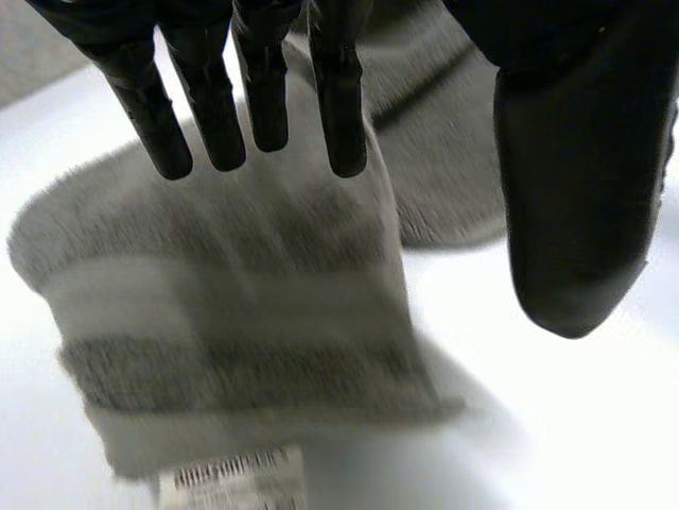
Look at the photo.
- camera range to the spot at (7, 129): 22.1 inches
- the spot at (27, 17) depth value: 23.9 inches
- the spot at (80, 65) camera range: 26.3 inches
